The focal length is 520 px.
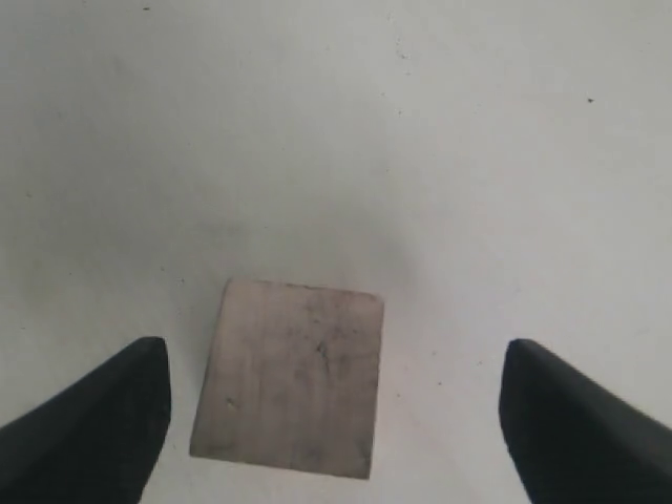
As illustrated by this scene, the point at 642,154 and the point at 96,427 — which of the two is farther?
the point at 642,154

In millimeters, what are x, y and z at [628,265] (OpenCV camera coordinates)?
(97, 11, 173)

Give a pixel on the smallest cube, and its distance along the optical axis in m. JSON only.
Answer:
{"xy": [291, 376], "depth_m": 0.115}

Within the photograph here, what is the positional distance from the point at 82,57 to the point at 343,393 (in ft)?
0.562

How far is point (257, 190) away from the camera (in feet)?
0.597

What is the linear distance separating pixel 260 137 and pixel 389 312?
80 millimetres

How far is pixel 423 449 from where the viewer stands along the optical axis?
0.487ft

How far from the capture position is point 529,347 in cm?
11.2

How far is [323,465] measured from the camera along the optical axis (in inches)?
4.29

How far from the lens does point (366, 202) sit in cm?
18.1

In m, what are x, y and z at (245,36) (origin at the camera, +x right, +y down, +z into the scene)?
(-0.036, -0.079, 0.211)

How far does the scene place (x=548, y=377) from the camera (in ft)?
0.322

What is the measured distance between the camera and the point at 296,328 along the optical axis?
119 millimetres

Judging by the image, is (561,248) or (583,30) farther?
(583,30)

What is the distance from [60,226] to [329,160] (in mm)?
94

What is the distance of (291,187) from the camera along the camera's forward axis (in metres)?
0.182

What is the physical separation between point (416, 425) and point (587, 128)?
12.6 centimetres

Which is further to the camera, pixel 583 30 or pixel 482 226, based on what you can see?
pixel 583 30
